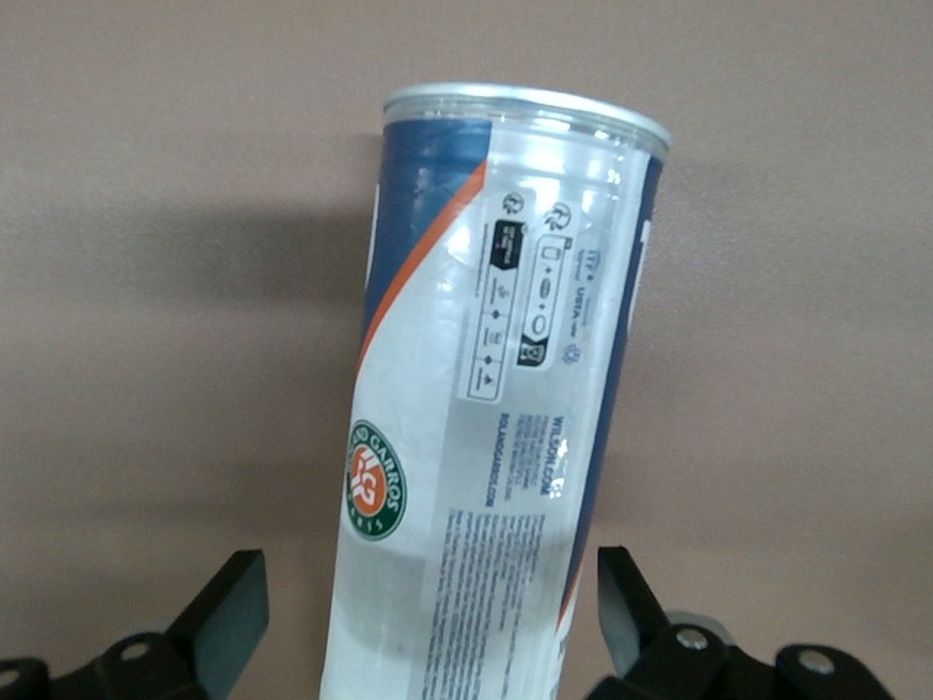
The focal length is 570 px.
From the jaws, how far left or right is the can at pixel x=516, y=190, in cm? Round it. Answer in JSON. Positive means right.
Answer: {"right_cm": 2}
